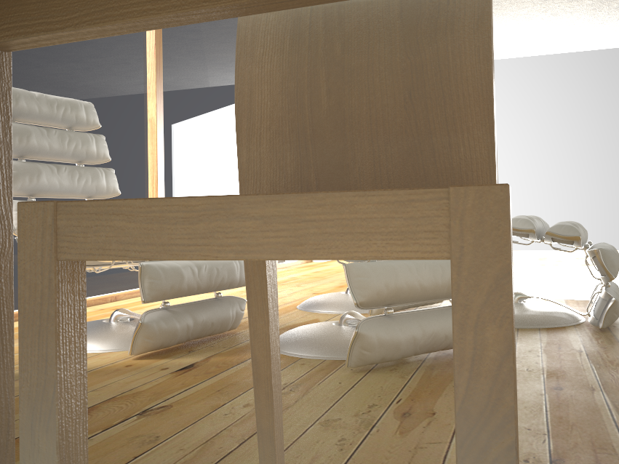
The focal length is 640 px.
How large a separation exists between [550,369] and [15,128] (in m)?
2.02

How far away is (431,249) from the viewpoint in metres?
0.44

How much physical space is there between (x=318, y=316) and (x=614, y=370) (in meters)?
1.38

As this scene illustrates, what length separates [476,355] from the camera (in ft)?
1.42

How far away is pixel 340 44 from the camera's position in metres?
0.86

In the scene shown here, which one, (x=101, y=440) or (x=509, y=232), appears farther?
(x=101, y=440)

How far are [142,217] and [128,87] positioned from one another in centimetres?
351

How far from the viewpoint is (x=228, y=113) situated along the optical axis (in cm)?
503

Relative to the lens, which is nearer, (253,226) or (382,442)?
(253,226)

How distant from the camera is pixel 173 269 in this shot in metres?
2.08

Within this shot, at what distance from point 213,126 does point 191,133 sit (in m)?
0.34

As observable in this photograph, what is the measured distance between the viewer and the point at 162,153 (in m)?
4.09

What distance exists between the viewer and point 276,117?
89 centimetres

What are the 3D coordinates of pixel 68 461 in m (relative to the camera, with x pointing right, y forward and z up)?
(-0.20, 0.56, -0.19)

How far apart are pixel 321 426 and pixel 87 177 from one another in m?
1.71

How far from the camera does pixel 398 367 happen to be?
1834 millimetres

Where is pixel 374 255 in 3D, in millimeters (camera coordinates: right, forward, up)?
(46, 455, -17)

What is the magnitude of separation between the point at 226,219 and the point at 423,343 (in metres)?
1.47

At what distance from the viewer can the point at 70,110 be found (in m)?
2.69

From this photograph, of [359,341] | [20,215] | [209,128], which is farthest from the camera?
[209,128]

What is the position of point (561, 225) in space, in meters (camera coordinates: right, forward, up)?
(0.94, 2.38, 0.03)

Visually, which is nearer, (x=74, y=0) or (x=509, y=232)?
(x=509, y=232)

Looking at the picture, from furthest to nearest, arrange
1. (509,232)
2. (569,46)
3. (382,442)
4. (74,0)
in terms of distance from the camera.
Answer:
(569,46) > (382,442) > (74,0) > (509,232)
